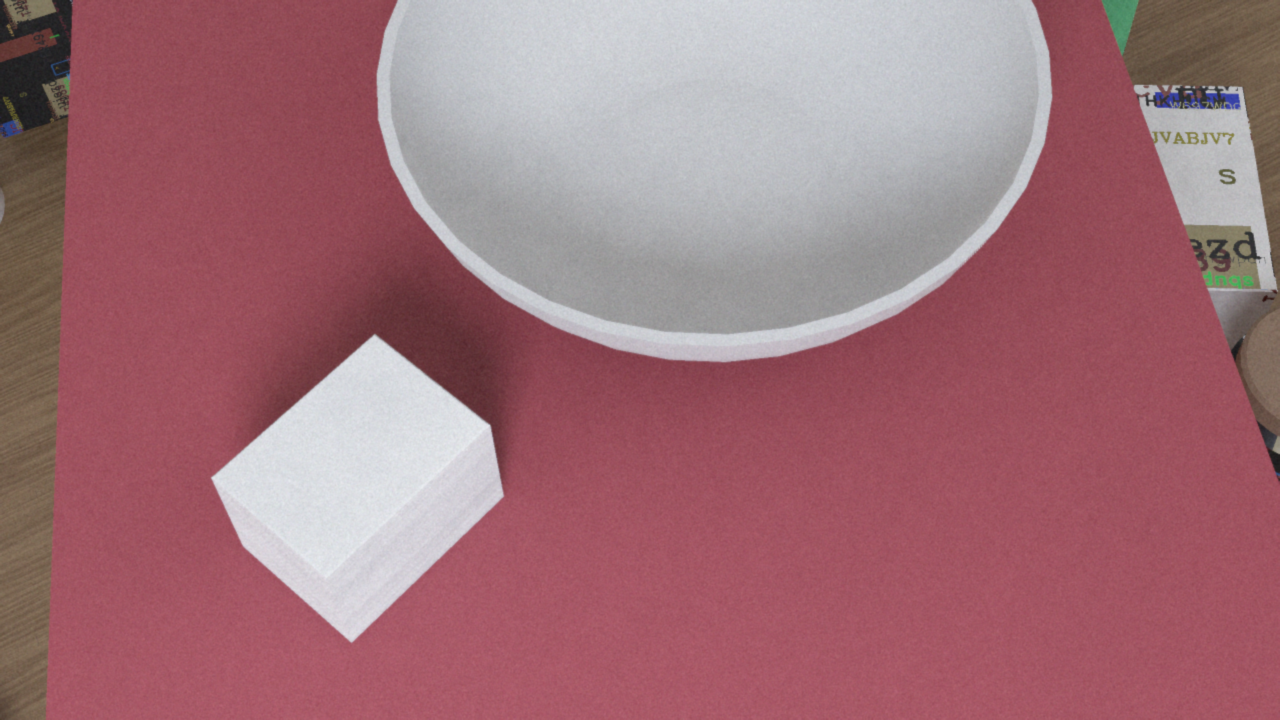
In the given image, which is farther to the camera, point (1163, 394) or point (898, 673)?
point (1163, 394)

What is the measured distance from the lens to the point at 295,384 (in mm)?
447

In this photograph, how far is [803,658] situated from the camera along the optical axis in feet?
1.330

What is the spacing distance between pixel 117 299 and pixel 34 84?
0.582 m

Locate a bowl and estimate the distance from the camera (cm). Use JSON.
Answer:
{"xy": [713, 157], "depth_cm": 47.6}

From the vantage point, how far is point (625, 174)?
47.3cm

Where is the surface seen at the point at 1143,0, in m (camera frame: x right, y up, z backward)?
(0.286, 0.204, -1.047)

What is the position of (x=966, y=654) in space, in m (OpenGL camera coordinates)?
(0.072, -0.065, -0.405)

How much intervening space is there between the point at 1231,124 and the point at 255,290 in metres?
0.596

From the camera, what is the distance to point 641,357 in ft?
1.471

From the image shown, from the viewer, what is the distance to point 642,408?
0.441 m

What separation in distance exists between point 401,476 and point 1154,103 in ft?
2.040

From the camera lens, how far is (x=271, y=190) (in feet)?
1.571

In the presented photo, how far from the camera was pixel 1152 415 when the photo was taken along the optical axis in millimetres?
436

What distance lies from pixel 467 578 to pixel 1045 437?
139 mm

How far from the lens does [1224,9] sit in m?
1.042

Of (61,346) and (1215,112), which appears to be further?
(1215,112)

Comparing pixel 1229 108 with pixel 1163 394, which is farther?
pixel 1229 108
